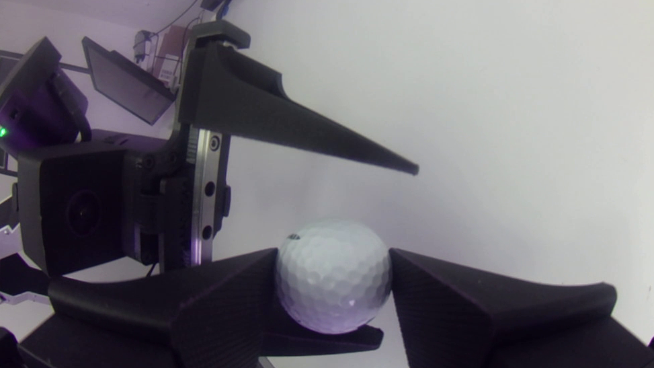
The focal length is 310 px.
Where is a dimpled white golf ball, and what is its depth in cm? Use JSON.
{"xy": [332, 255], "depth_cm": 11.1}
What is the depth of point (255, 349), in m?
0.10
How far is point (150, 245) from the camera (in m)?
0.11
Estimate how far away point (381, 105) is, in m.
0.28
